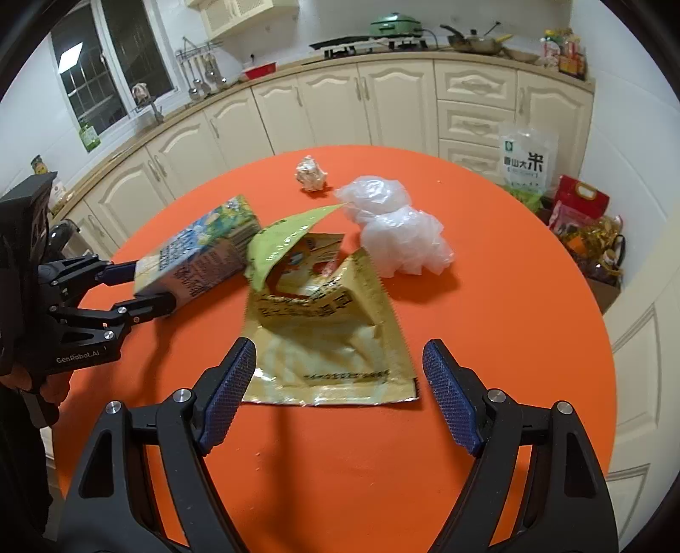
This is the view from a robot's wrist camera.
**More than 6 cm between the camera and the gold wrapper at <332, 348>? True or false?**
True.

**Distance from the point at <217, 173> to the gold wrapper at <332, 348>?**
160.0 cm.

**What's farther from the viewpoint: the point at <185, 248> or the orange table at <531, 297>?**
The point at <185, 248>.

